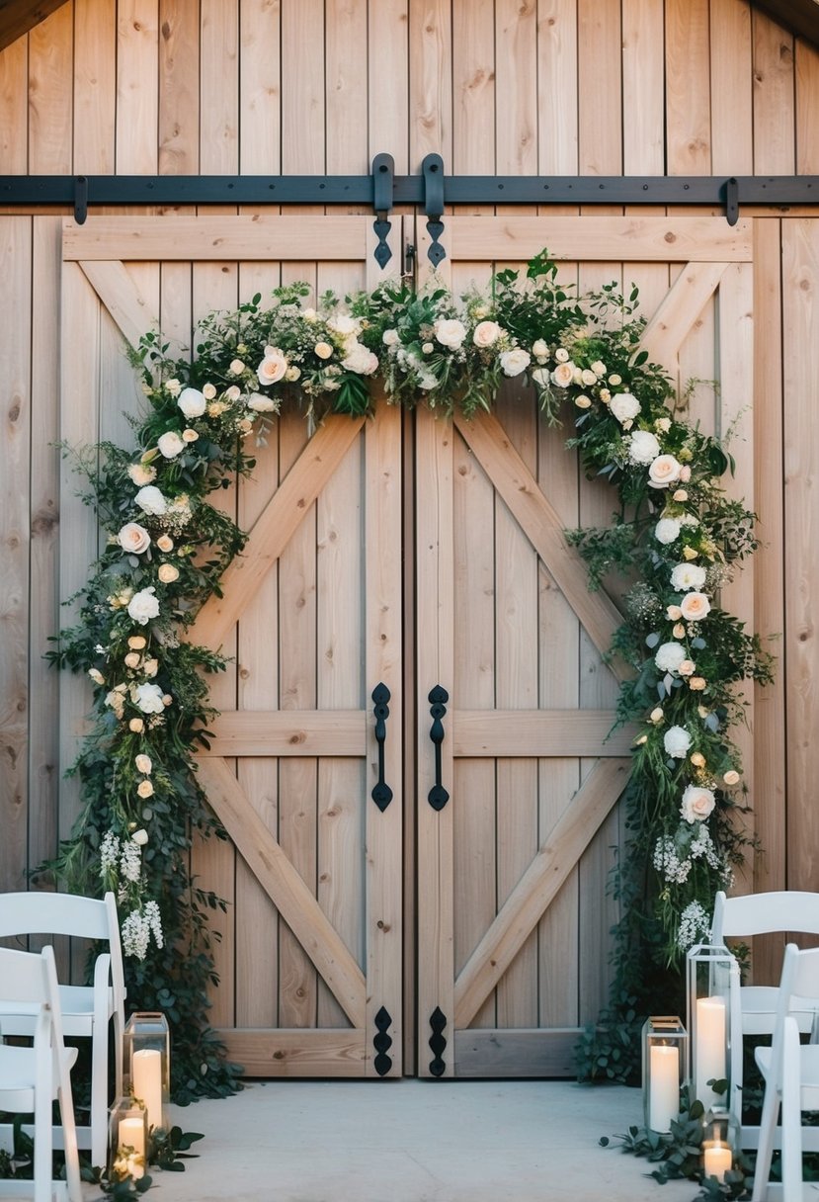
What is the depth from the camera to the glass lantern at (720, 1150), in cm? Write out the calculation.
Opposite edges: (719, 1107), (719, 1182)
Actual size parallel to the image plane ≈ 19.0 cm
Apparent size = 1182 - 1107 = 75 px
Focal length ≈ 1220 px
Distance = focal length · actual size / apparent size = 1220 · 19.0 / 75 = 309.1 cm
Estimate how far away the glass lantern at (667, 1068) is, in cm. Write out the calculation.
Opposite edges: (664, 1016), (664, 1134)
Actual size parallel to the image plane ≈ 31.9 cm
Apparent size = 1134 - 1016 = 118 px
Distance = focal length · actual size / apparent size = 1220 · 31.9 / 118 = 329.8 cm
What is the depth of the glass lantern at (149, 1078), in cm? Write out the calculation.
Opposite edges: (151, 1012), (151, 1129)
Actual size parallel to the image plane ≈ 30.7 cm
Apparent size = 1129 - 1012 = 117 px
Distance = focal length · actual size / apparent size = 1220 · 30.7 / 117 = 320.1 cm
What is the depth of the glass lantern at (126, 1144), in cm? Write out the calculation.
Opposite edges: (128, 1097), (128, 1176)
Actual size parallel to the image plane ≈ 20.0 cm
Apparent size = 1176 - 1097 = 79 px
Distance = focal length · actual size / apparent size = 1220 · 20.0 / 79 = 308.9 cm
